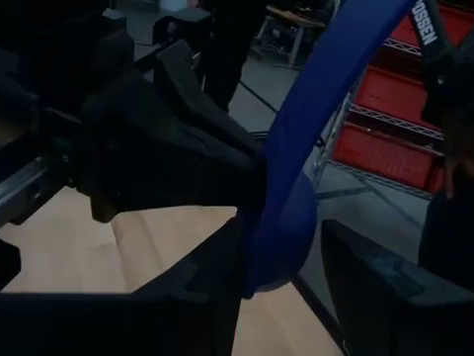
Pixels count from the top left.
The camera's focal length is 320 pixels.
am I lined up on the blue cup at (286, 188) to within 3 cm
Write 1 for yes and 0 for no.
1
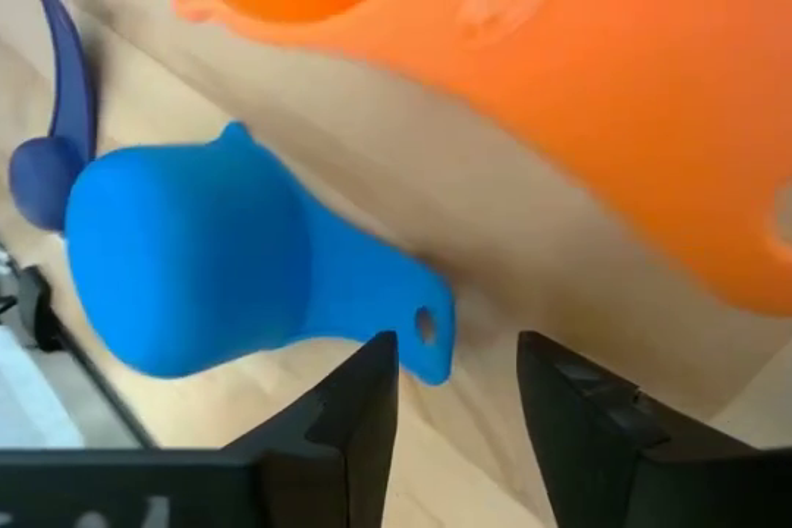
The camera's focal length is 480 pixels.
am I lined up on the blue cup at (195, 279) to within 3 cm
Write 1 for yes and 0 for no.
0
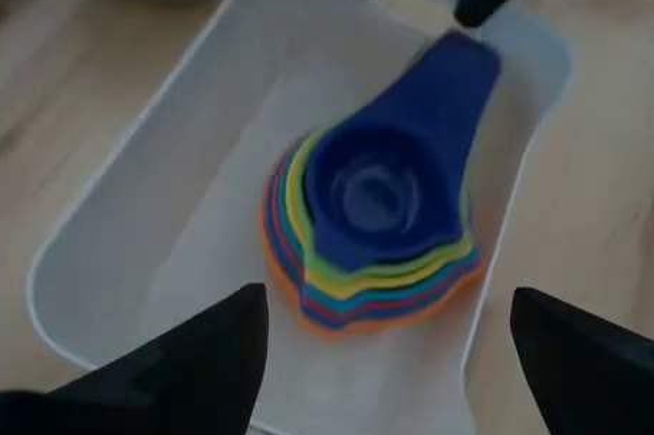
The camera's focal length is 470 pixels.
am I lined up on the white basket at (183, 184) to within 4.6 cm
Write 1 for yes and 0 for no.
0
